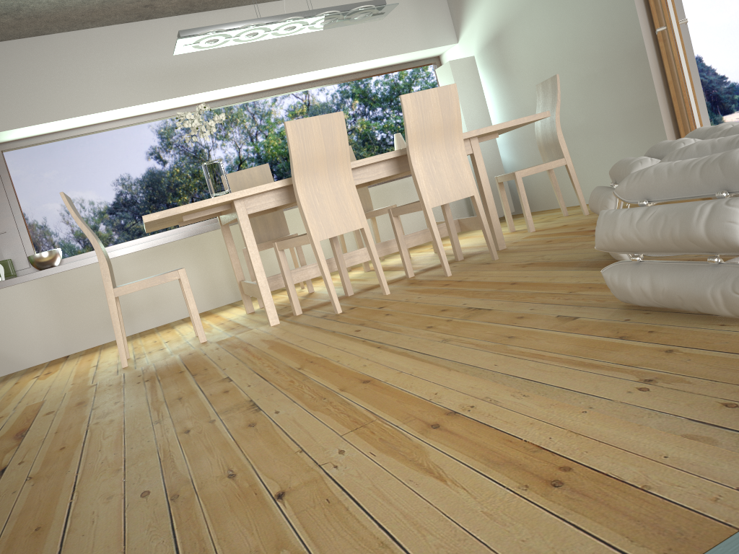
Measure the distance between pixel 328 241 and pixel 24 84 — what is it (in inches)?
107

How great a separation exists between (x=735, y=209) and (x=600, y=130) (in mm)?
3808

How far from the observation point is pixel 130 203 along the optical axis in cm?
560

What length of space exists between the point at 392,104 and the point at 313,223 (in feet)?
11.6

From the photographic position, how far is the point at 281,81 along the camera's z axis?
5.85 meters

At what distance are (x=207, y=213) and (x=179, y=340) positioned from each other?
91 cm

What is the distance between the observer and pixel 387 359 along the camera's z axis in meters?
2.11

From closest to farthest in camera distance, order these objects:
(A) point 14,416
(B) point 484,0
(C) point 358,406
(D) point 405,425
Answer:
(D) point 405,425 → (C) point 358,406 → (A) point 14,416 → (B) point 484,0

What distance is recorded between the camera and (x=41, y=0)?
439 centimetres

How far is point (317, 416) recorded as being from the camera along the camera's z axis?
1.72 m

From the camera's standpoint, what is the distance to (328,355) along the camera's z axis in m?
2.41

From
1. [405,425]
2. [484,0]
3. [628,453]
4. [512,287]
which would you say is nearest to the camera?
[628,453]

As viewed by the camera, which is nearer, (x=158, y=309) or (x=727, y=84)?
(x=158, y=309)

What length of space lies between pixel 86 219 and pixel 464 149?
137 inches

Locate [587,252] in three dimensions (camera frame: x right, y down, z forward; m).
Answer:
(1.05, -0.03, 3.06)

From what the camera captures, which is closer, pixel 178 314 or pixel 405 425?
pixel 405 425

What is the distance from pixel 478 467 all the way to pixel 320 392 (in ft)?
2.83

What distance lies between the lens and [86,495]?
63.4 inches

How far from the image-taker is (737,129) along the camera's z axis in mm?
1872

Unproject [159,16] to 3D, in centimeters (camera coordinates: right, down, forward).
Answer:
(-173, -199, 527)

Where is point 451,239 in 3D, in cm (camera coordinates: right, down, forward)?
(52, -11, 406)

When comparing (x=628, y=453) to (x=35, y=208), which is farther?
(x=35, y=208)

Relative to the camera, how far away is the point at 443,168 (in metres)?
3.59
